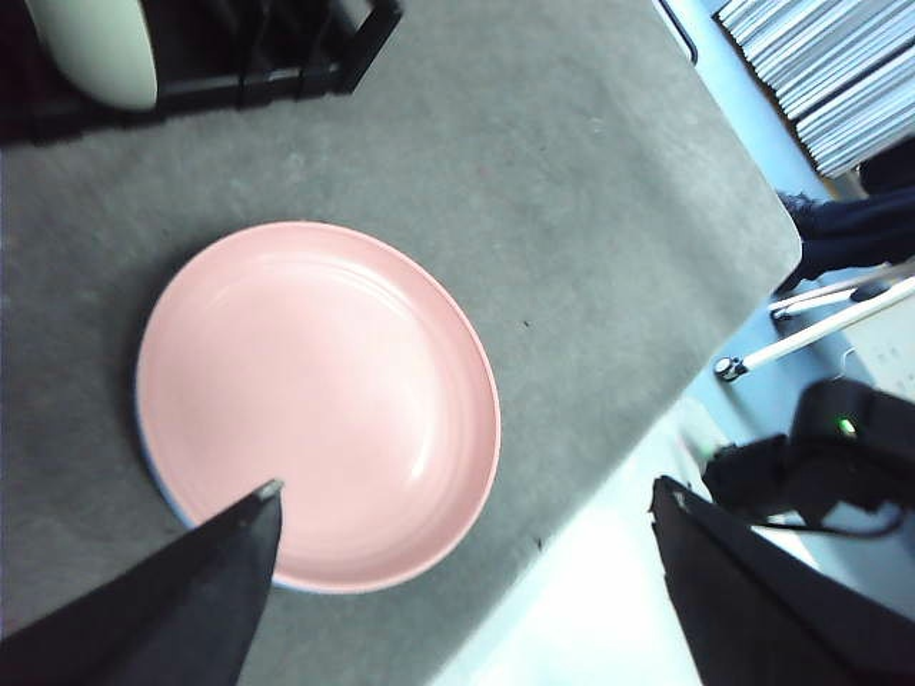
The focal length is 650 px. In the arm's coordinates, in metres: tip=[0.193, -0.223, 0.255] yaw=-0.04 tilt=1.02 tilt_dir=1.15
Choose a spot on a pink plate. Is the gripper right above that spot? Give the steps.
Pink plate: at (309, 360)
Spot straight below the gripper: (200, 647)
Offset right in the image ~ 0.025 m
Offset up in the image ~ 0.148 m
Image right, in the arm's axes = (cos(yaw), sin(yaw)) = (cos(-0.04), sin(-0.04)) = (0.999, -0.040)
Image up, in the arm's axes = (-sin(yaw), cos(yaw)) = (0.040, 0.999)
Move = offset right * image right + offset up * image up = 0.025 * (0.999, -0.040) + 0.148 * (0.040, 0.999) = (0.031, 0.147) m
Target = tip + move = (0.193, -0.223) + (0.031, 0.147) = (0.224, -0.076) m
Length of the move = sqrt(0.031**2 + 0.147**2) = 0.150 m
Lined up (within 0.02 m)? 0.150 >= 0.02, so no
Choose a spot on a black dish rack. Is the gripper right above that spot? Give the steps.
Black dish rack: at (226, 53)
Spot straight below the gripper: (200, 647)
Offset right in the image ~ -0.062 m, after correcting for the viewing angle (in raw pixels, the point is right of the landing spot)
Offset up in the image ~ 0.327 m
Image right, in the arm's axes = (cos(yaw), sin(yaw)) = (cos(-0.04), sin(-0.04)) = (0.999, -0.040)
Image up, in the arm's axes = (-sin(yaw), cos(yaw)) = (0.040, 0.999)
Move = offset right * image right + offset up * image up = -0.062 * (0.999, -0.040) + 0.327 * (0.040, 0.999) = (-0.049, 0.329) m
Target = tip + move = (0.193, -0.223) + (-0.049, 0.329) = (0.144, 0.106) m
Length of the move = sqrt((-0.049)**2 + 0.329**2) = 0.333 m
Lined up (within 0.02 m)? 0.333 >= 0.02, so no
